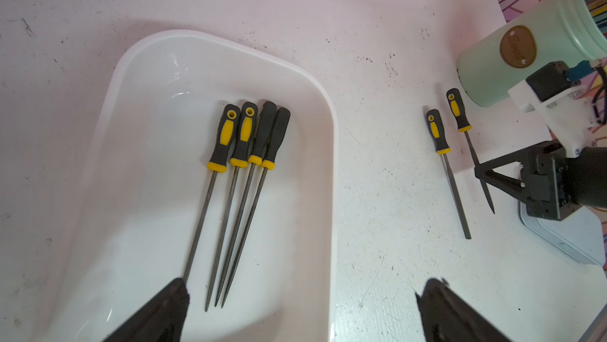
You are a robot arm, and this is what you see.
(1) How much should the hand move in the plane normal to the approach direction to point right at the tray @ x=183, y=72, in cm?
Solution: The alignment correction needed for the tray @ x=183, y=72 in the gripper's own frame is 10.5 cm to the left and 5.3 cm up.
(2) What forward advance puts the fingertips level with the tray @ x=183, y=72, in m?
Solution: Approximately 0.157 m.
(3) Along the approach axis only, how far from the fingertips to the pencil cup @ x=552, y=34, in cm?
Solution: About 28.5 cm, forward only.
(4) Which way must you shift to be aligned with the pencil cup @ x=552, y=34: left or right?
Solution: Right, as far as I can tell.
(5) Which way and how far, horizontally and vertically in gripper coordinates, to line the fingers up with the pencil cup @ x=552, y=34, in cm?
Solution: Shift 32.6 cm to the right and 7.9 cm up.
